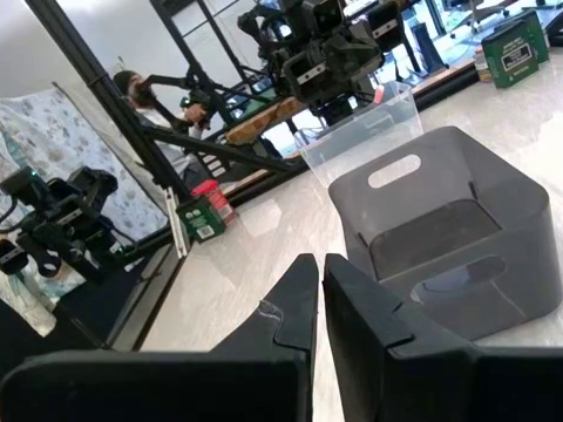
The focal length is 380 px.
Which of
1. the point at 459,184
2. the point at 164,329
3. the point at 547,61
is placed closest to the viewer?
the point at 459,184

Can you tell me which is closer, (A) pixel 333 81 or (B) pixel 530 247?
(B) pixel 530 247

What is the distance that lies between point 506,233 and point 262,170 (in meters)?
0.67

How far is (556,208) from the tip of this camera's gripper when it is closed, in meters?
0.31

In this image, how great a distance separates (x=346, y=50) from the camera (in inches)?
19.55

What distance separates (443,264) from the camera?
0.711 feet

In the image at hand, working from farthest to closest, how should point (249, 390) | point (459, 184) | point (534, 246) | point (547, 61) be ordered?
point (547, 61) → point (459, 184) → point (534, 246) → point (249, 390)

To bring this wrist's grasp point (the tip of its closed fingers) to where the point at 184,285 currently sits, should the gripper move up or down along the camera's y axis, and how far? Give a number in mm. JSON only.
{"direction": "down", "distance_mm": 100}

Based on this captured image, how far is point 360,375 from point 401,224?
0.37m

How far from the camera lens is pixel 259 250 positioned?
56.5cm

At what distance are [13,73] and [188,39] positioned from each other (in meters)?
1.20

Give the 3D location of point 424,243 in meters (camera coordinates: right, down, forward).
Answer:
(0.140, 0.031, 0.369)

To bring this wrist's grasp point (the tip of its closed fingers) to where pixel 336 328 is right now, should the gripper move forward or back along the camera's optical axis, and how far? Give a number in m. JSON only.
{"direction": "back", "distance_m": 0.020}

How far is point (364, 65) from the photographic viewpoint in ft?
1.63

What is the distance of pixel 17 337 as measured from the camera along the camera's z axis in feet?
2.24

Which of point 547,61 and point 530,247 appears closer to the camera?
point 530,247

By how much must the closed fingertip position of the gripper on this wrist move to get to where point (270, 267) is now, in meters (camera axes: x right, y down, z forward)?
(-0.027, 0.056, 0.392)

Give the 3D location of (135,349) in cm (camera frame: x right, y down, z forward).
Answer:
(-19.7, 18.7, 51.5)

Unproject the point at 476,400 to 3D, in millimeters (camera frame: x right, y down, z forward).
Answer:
(19, 18, 36)

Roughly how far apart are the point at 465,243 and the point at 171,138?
0.58 meters

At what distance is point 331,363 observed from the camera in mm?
309

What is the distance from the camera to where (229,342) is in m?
0.06

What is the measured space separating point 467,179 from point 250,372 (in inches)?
15.50

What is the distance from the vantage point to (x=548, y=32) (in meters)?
0.60

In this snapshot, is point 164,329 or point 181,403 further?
point 164,329

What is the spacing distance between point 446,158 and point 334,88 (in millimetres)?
217

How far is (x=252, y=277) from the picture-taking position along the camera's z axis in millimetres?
505
